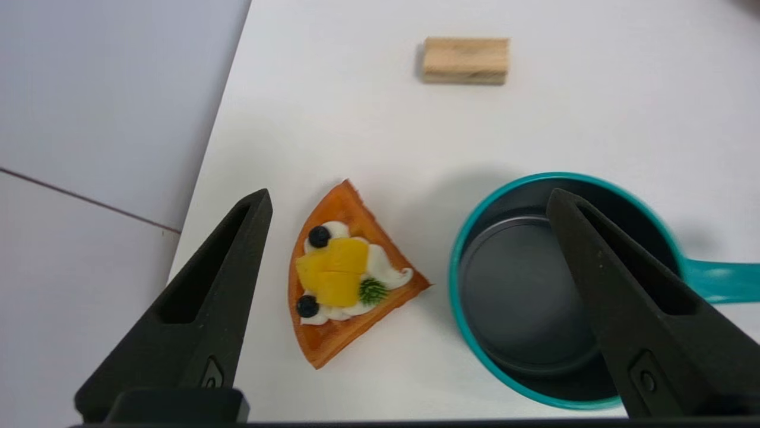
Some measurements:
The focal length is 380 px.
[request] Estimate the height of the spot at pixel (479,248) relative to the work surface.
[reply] Approximately 0 mm.
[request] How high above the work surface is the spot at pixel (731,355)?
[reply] Approximately 178 mm.
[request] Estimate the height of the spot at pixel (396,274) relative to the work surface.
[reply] Approximately 38 mm.
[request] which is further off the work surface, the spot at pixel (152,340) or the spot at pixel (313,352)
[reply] The spot at pixel (152,340).
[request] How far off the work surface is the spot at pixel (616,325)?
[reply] Approximately 158 mm.
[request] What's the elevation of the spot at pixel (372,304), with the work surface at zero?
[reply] Approximately 37 mm.
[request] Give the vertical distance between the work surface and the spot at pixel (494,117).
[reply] Approximately 0 mm.
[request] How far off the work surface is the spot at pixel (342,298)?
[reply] Approximately 43 mm.
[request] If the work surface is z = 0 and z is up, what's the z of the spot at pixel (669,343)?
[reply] Approximately 175 mm.
